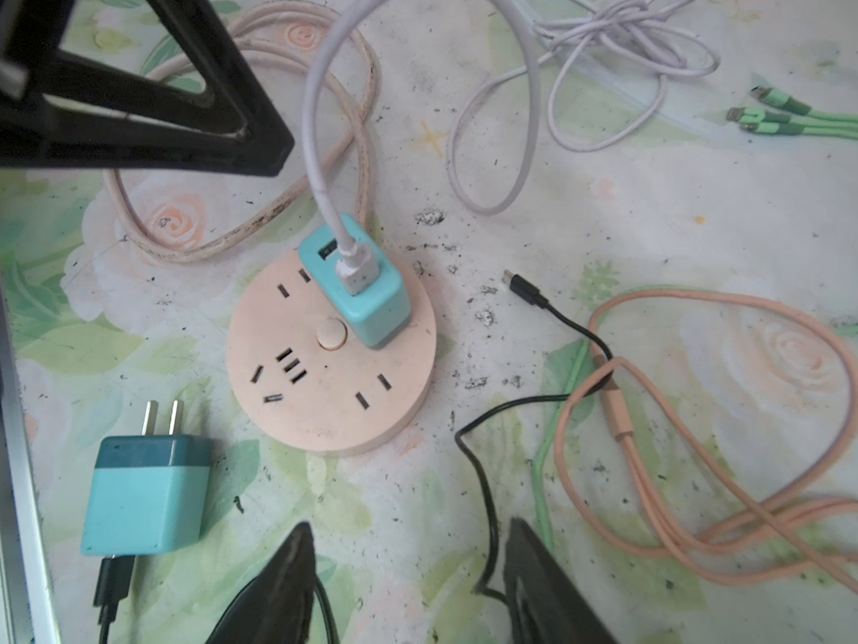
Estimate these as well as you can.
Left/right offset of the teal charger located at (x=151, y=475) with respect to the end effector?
left by 11.1cm
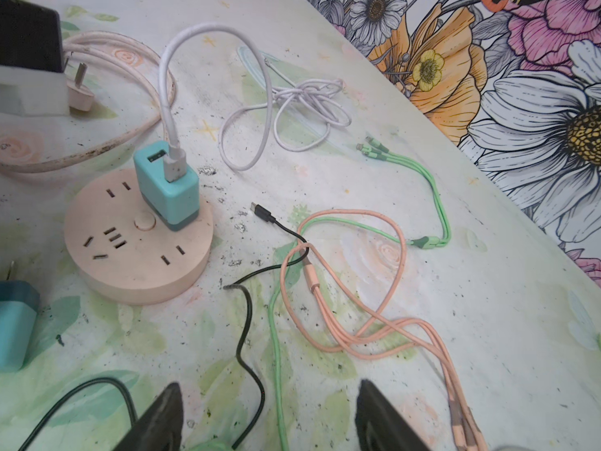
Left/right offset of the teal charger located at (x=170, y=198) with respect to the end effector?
left by 6.0cm
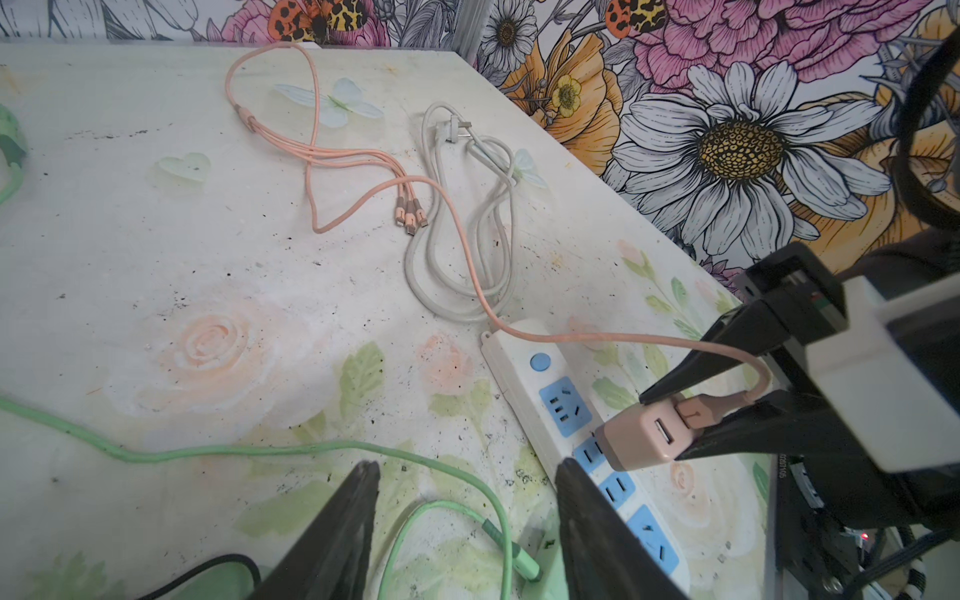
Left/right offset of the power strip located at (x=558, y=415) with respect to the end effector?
right by 6.7cm
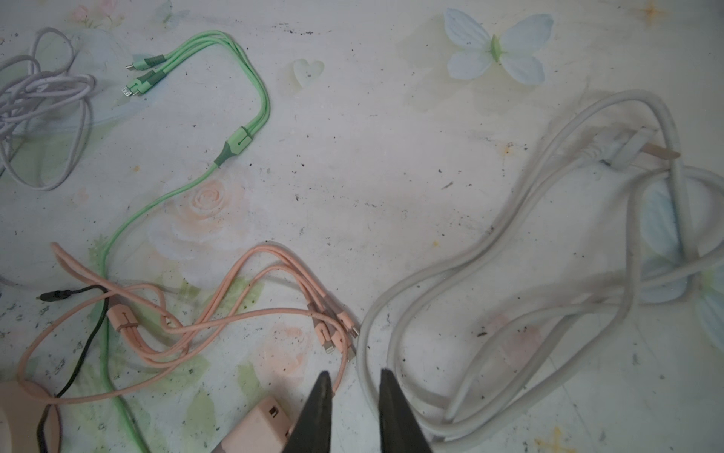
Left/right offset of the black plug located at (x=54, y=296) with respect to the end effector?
left by 26.2cm
